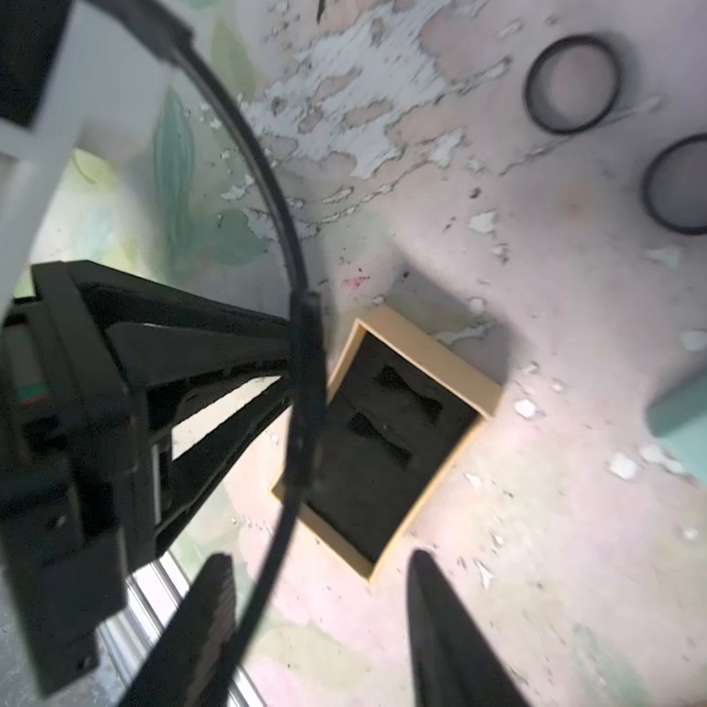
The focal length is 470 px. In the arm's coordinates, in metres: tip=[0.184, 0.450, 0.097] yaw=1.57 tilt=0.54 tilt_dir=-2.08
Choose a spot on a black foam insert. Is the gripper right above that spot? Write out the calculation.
Black foam insert: at (396, 422)
Going straight down, the gripper lands at: (409, 423)
Offset right in the picture: about -0.004 m
Offset up in the picture: about -0.001 m
Picture right, in the arm's axes = (cos(yaw), sin(yaw)) = (cos(1.57), sin(1.57)) = (0.001, 1.000)
Picture up, in the arm's axes = (-sin(yaw), cos(yaw)) = (-1.000, 0.001)
Move = offset right * picture right + offset up * picture up = -0.004 * (0.001, 1.000) + (-0.001) * (-1.000, 0.001) = (0.001, -0.004) m
Goal = tip + move = (0.184, 0.450) + (0.001, -0.004) = (0.185, 0.446) m
Length of the move = sqrt(0.001^2 + (-0.004)^2) = 0.004 m
Lined up (within 0.02 m)? 0.004 < 0.02, so yes
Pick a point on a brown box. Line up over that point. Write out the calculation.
Brown box: at (443, 370)
Going straight down, the gripper lands at: (409, 423)
Offset right in the picture: about 0.010 m
Offset up in the picture: about 0.019 m
Picture right, in the arm's axes = (cos(yaw), sin(yaw)) = (cos(1.57), sin(1.57)) = (0.001, 1.000)
Picture up, in the arm's axes = (-sin(yaw), cos(yaw)) = (-1.000, 0.001)
Move = offset right * picture right + offset up * picture up = 0.010 * (0.001, 1.000) + 0.019 * (-1.000, 0.001) = (-0.019, 0.010) m
Goal = tip + move = (0.184, 0.450) + (-0.019, 0.010) = (0.165, 0.460) m
Length of the move = sqrt((-0.019)^2 + 0.010^2) = 0.021 m
Already lined up (within 0.02 m)? 0.021 >= 0.02, so no
